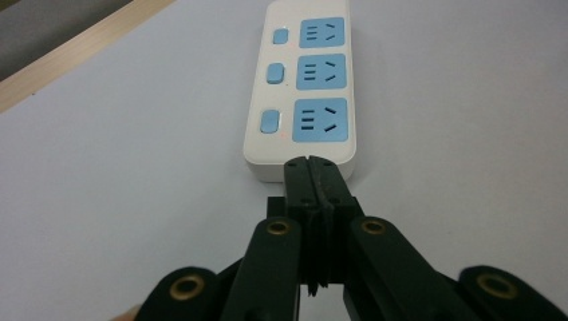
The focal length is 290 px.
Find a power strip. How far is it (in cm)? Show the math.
Position in the image: (300, 125)
Edges: (253, 90), (352, 90)
Apparent size = 352 - 253 = 99 px
Physical size ≈ 7.0 cm
Distance = focal length * physical size / apparent size = 290 * 7.0 / 99 = 20.5 cm
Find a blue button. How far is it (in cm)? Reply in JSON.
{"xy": [271, 115], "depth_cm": 19.5}
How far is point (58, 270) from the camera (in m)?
0.191
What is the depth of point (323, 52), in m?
0.216
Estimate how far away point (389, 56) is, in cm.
24.6
